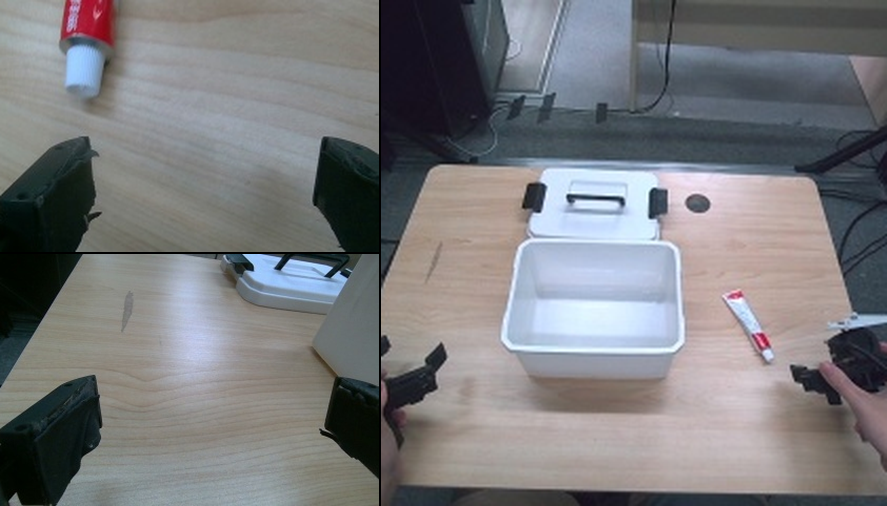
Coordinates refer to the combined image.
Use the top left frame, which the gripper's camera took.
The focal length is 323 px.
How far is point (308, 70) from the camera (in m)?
0.135
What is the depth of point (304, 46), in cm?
13.8
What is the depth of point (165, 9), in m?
0.145
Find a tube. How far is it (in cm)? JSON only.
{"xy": [90, 12], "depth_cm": 12.6}
